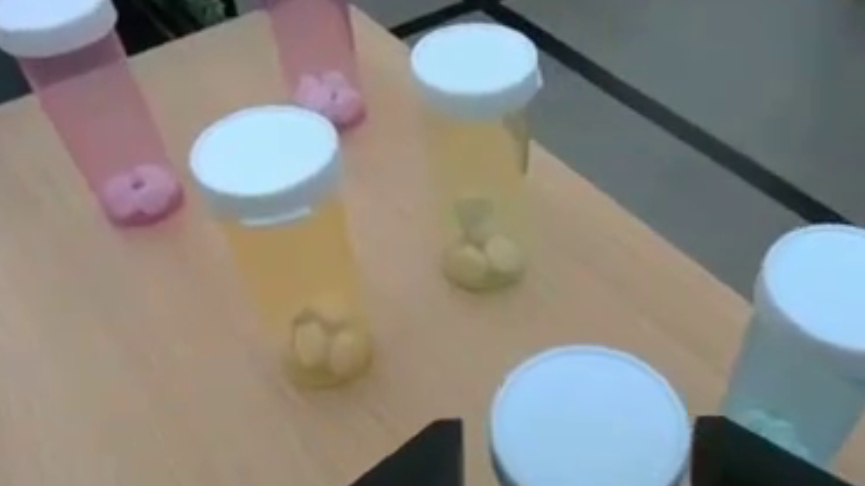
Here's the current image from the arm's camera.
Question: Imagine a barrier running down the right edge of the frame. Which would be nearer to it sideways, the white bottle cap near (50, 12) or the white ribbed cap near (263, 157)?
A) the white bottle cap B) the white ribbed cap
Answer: B)

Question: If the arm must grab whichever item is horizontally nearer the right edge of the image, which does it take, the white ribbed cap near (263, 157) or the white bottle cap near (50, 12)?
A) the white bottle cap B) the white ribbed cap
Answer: B)

